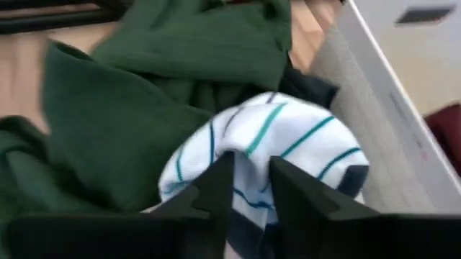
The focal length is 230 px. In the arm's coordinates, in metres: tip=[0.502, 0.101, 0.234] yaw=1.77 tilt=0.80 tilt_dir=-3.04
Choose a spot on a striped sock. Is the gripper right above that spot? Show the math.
Striped sock: at (266, 144)
Where the gripper would land: (252, 170)
Error right in the picture: about 0.005 m
Error up in the picture: about 0.009 m
Picture right, in the arm's axes = (cos(yaw), sin(yaw)) = (cos(1.77), sin(1.77)) = (-0.198, 0.980)
Picture up, in the arm's axes = (-sin(yaw), cos(yaw)) = (-0.980, -0.198)
Move = error right * picture right + error up * picture up = 0.005 * (-0.198, 0.980) + 0.009 * (-0.980, -0.198) = (-0.010, 0.003) m
Goal = tip + move = (0.502, 0.101) + (-0.010, 0.003) = (0.492, 0.104) m
Distance to move = sqrt((-0.010)^2 + 0.003^2) = 0.010 m
Lined up (within 0.02 m)? 0.010 < 0.02, so yes
